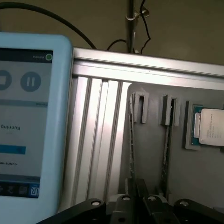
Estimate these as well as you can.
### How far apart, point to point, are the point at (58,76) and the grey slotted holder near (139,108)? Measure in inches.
around 4.0 in

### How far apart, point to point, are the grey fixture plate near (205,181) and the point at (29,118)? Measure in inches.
around 8.7 in

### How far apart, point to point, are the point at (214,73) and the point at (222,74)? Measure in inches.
around 0.4 in

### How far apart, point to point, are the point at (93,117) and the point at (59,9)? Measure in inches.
around 44.5 in

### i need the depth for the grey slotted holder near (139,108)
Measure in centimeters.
around 22.4 cm

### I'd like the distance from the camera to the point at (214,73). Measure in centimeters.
around 22.8 cm

